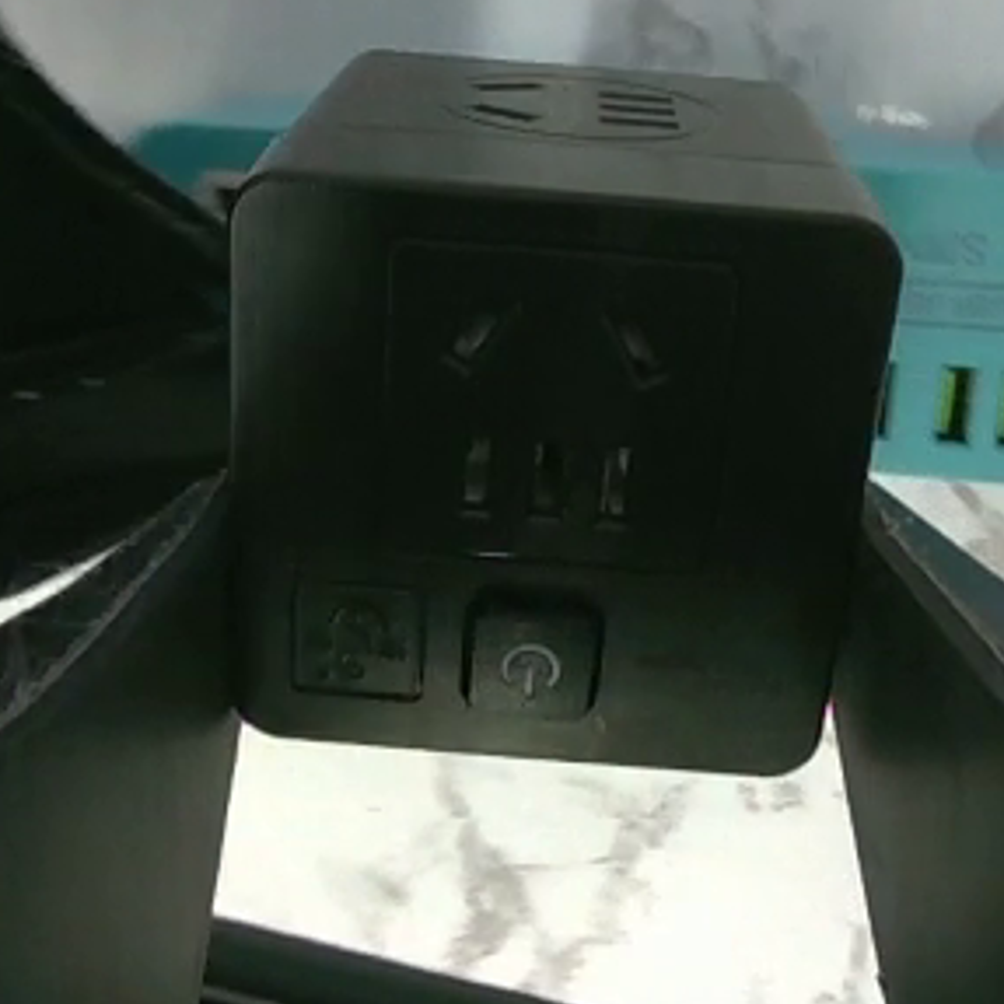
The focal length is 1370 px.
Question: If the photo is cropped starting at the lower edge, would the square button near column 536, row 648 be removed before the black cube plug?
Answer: Yes.

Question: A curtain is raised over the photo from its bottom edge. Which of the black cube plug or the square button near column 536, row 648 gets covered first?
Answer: The square button.

